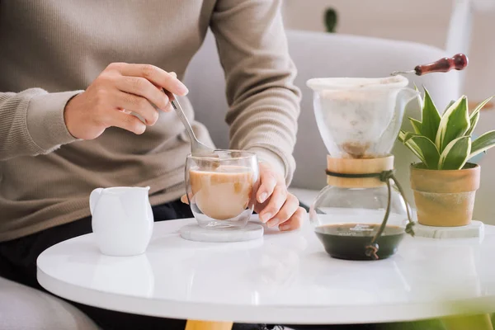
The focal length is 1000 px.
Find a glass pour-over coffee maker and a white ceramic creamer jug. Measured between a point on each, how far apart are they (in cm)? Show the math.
Glass pour-over coffee maker: pixel (360, 166), depth ≈ 112.8 cm
White ceramic creamer jug: pixel (121, 219), depth ≈ 117.7 cm
Gap in the image plane ≈ 28.2 cm
Depth gap = 117.7 − 112.8 = 4.9 cm
Distance = √(gap in the image plane² + depth gap²) = √(28.2² + 4.9²) = 28.6 cm
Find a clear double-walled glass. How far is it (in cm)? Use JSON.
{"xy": [222, 188], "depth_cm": 123.8}
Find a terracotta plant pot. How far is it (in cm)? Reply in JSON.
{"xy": [445, 195], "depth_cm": 126.4}
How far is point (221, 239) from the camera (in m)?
1.243
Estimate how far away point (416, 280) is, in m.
1.069
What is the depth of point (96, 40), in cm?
152.2
